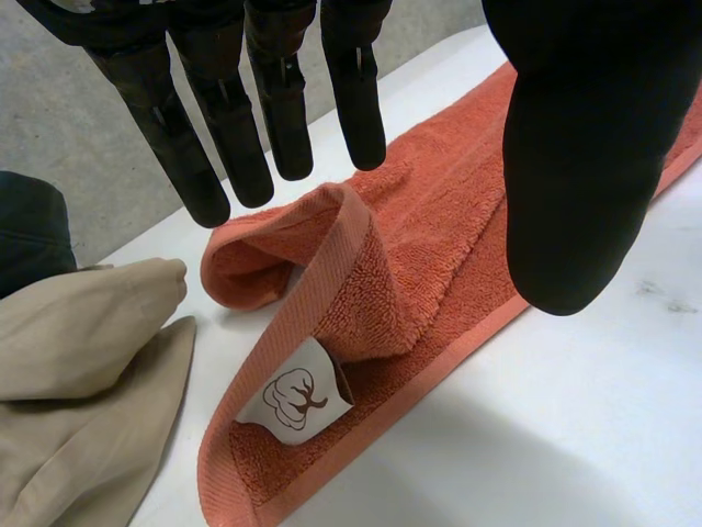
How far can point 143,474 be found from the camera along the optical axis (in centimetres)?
21.1

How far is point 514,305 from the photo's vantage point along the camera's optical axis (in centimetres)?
21.6

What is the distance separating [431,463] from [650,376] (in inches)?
3.60

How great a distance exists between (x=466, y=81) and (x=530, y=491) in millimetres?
533

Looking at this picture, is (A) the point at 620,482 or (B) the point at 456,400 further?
(B) the point at 456,400

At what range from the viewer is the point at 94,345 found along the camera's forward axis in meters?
0.231

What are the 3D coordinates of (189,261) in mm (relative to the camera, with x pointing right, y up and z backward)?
(-171, 6, -452)

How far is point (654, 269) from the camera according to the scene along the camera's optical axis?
204mm

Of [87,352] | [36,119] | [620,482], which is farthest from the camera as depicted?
[36,119]

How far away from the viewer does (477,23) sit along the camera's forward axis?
1014mm

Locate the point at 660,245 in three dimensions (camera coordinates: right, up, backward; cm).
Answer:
(15.4, 1.1, -21.3)

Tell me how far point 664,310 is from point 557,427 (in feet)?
0.243

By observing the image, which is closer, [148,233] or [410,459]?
[410,459]

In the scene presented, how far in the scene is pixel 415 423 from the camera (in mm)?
189

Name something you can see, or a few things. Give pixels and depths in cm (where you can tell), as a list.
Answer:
- white label [294, 399]
- beige garment [77, 363]: 22.1 cm

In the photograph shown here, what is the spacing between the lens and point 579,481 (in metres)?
0.146

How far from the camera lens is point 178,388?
0.261 meters

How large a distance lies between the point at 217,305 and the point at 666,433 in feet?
0.959
